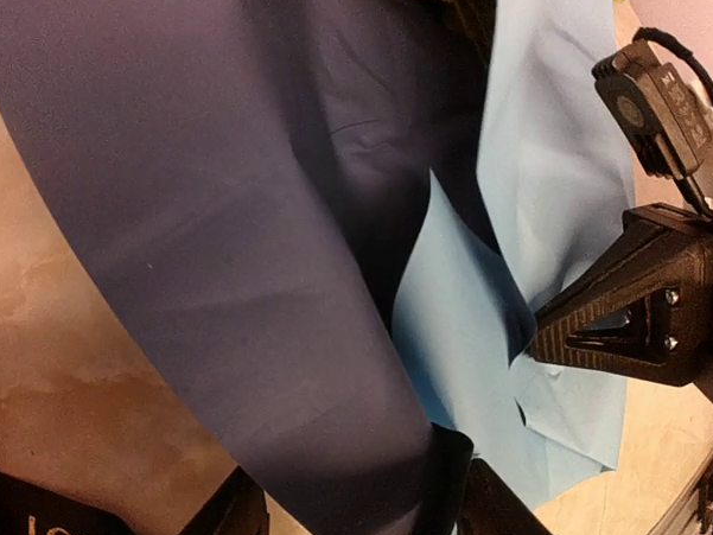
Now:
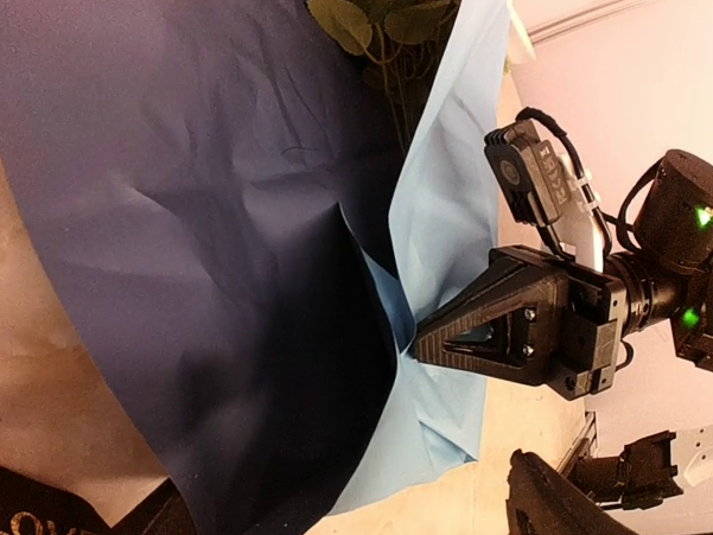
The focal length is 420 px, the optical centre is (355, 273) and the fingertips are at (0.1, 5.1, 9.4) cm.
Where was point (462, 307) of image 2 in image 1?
[586, 292]
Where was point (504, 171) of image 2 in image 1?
[623, 110]
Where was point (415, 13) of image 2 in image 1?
out of view
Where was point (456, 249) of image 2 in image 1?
[580, 215]
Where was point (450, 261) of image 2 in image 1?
[572, 231]
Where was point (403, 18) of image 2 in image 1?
out of view
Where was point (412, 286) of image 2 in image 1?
[524, 267]
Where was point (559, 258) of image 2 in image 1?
[705, 218]
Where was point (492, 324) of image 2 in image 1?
[628, 308]
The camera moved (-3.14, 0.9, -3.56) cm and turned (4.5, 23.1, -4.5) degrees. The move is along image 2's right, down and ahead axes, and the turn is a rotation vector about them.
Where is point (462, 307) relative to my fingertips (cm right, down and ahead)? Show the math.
In image 1: (586, 292)
Lens distortion: too large to triangulate
Depth by eye ≈ 21.4 cm
Right of the camera = (x - centre x) * depth / focal length = (462 - 355) * 21.4 / 420 = 5.5 cm
Down from the camera = (y - centre y) * depth / focal length = (307 - 273) * 21.4 / 420 = 1.7 cm
From the fingertips = (right, down, depth) - fingertips = (5.5, 1.7, 21.4) - (0.1, 5.1, 9.4) = (5.4, -3.4, 12.0) cm
Between the fingers? no
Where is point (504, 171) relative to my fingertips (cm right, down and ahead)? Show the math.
In image 1: (623, 110)
Lens distortion: too large to triangulate
Depth by eye ≈ 21.5 cm
Right of the camera ≈ 8.1 cm
Down from the camera ≈ -5.6 cm
From the fingertips = (right, down, depth) - fingertips = (8.1, -5.6, 21.5) - (0.1, 5.1, 9.4) = (8.0, -10.7, 12.1) cm
Between the fingers? no
